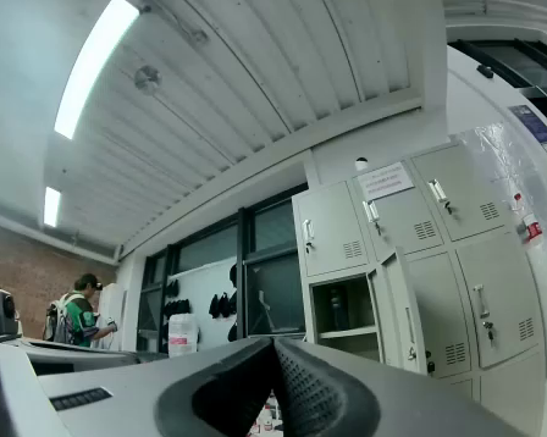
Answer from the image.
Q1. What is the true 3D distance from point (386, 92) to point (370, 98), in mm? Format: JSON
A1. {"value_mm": 173}

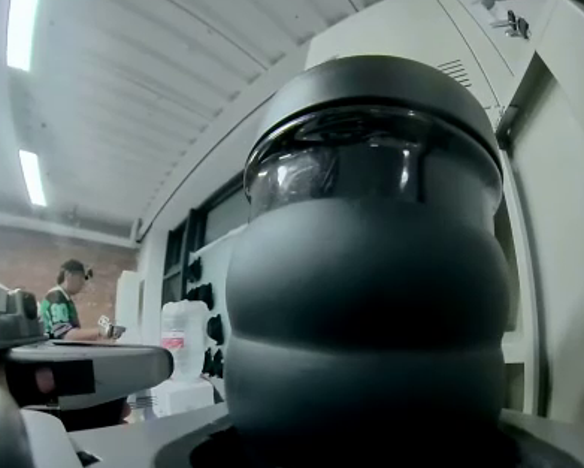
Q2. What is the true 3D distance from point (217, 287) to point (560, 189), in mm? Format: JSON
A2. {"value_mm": 2482}

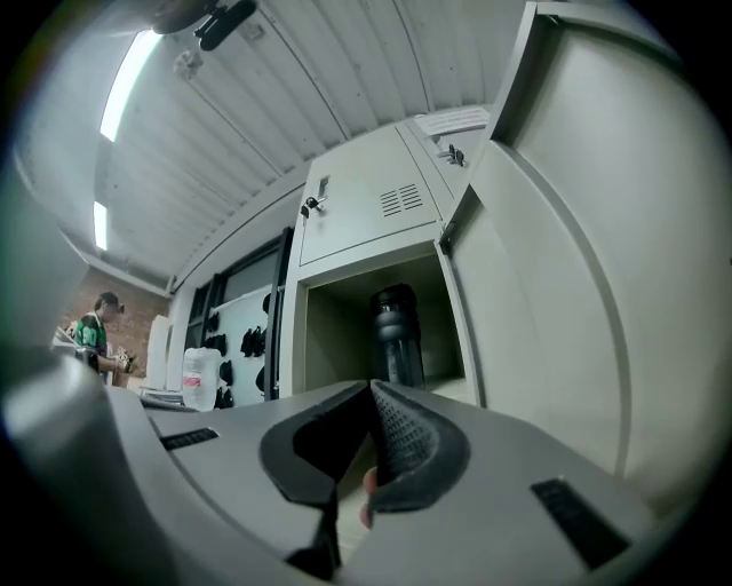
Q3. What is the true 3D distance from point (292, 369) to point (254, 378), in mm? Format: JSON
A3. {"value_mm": 1655}

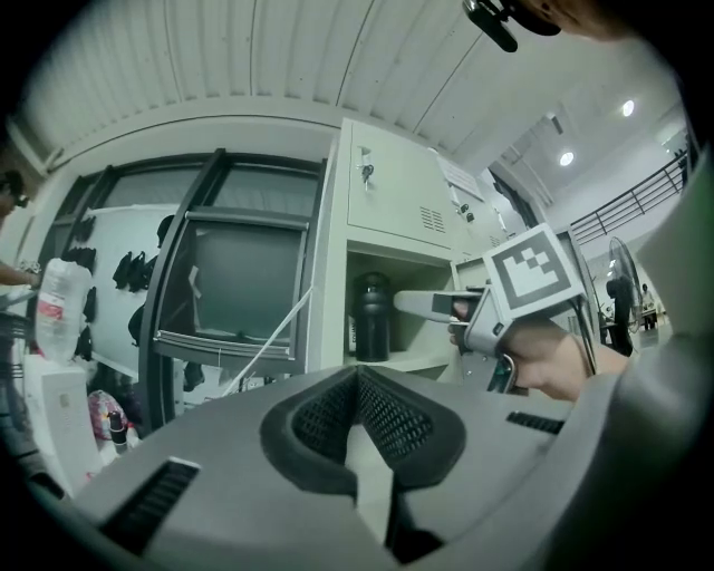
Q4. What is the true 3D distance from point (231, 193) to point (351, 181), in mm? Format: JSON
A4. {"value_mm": 1507}

